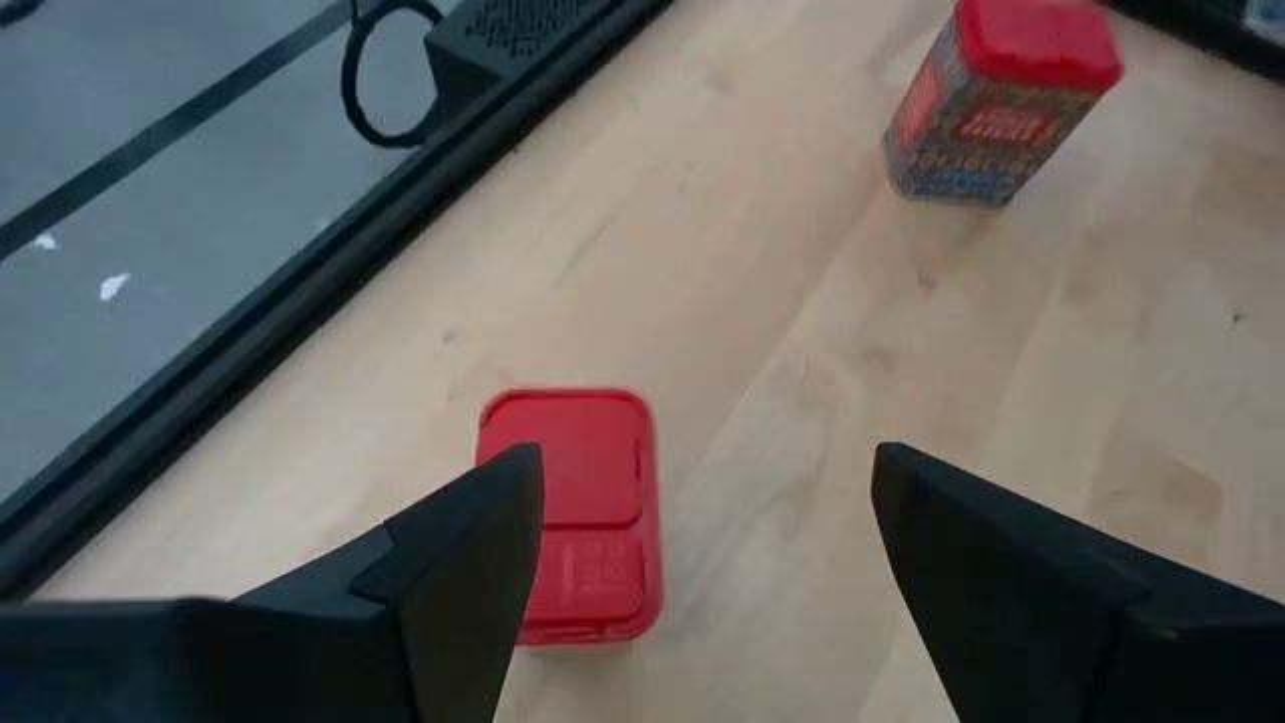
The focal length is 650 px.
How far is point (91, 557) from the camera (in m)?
0.222
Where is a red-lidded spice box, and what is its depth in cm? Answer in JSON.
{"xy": [1018, 69], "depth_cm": 25.6}
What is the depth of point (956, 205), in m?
0.325
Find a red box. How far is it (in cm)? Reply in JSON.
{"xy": [595, 593], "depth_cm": 15.5}
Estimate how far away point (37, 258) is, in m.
1.204
